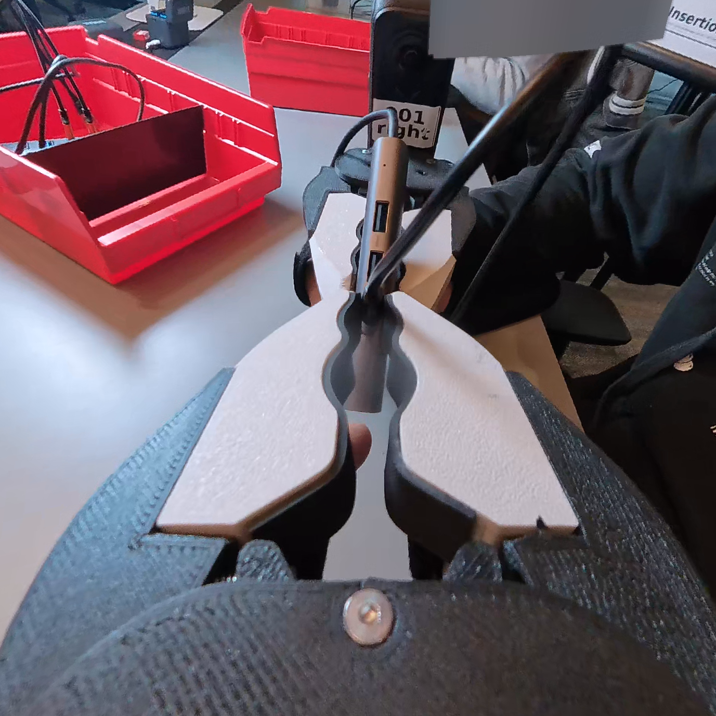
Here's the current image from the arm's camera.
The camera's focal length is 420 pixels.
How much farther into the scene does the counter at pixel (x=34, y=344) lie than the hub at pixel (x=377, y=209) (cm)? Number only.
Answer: 15.5
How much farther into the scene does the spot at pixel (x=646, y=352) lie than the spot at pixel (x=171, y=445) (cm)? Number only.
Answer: 24.4
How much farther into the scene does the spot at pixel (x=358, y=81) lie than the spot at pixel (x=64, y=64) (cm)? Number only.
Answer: 34.4
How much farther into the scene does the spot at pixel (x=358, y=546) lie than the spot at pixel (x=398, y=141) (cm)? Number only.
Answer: 9.5
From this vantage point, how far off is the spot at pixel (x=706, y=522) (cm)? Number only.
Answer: 24.8
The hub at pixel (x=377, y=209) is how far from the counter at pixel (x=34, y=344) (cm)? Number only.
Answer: 29.2
